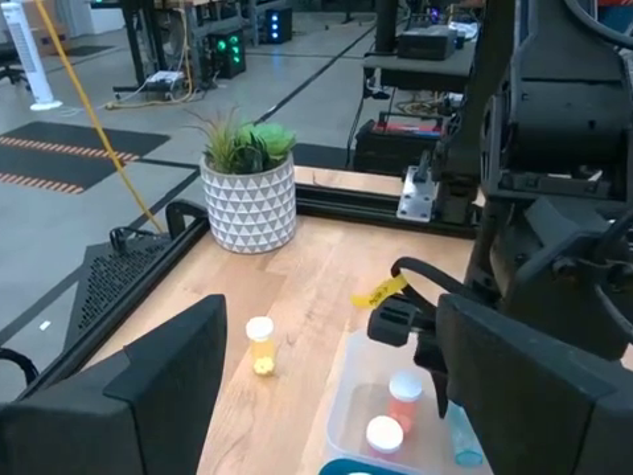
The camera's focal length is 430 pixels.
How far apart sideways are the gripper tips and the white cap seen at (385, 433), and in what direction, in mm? Looks like 56 millimetres right.
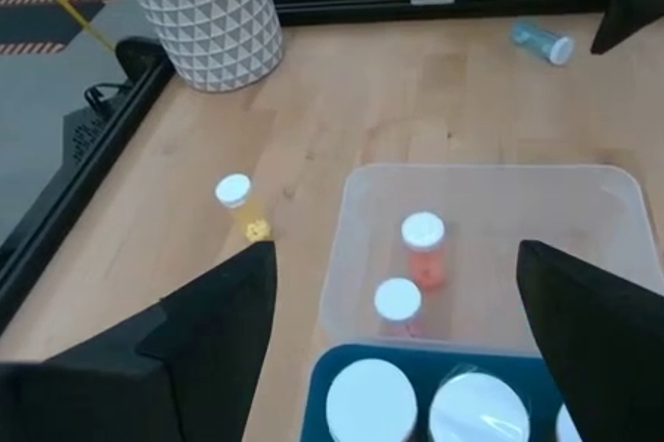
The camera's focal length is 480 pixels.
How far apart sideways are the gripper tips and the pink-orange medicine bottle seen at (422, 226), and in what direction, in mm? Looks like 31 millimetres right.
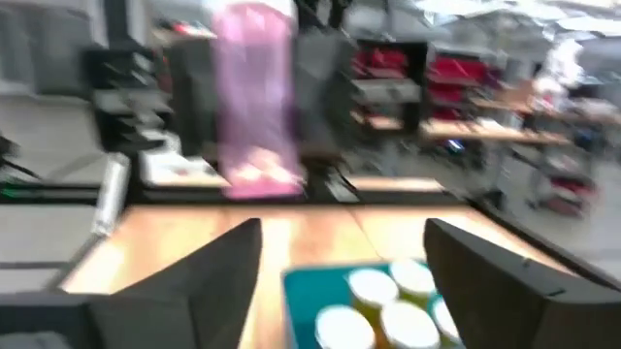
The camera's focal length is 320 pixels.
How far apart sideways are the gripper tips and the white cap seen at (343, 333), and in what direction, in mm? Looks like 15 millimetres right.
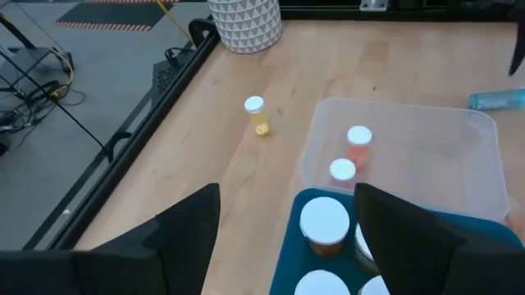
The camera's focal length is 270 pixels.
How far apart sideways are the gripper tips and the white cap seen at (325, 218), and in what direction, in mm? Looks like 45 millimetres right.
